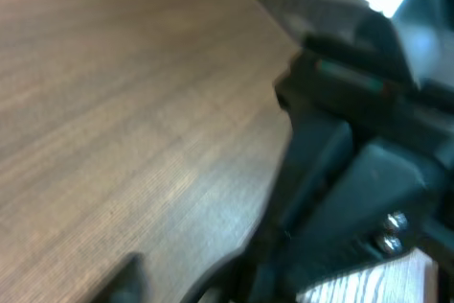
**Question:** Calculate the gripper-frame translation, excluding approach, that aligns the gripper with the soft bright glare.
**Answer:** Right: 4.1 centimeters / up: 7.3 centimeters.

